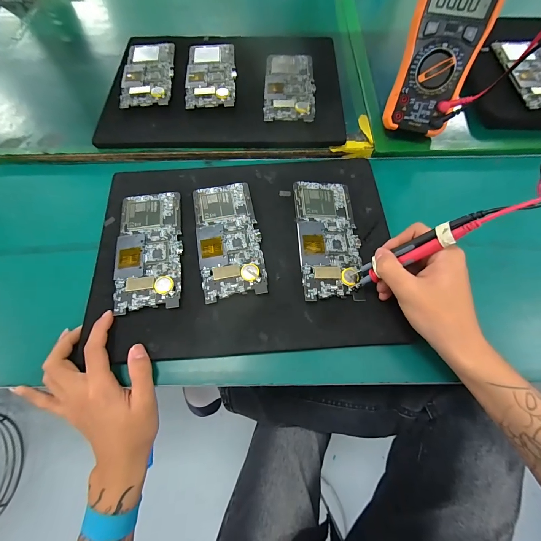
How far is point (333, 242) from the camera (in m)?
0.32
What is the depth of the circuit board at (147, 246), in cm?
33.0
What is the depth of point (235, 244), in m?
0.33
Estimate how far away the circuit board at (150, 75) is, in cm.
43.3
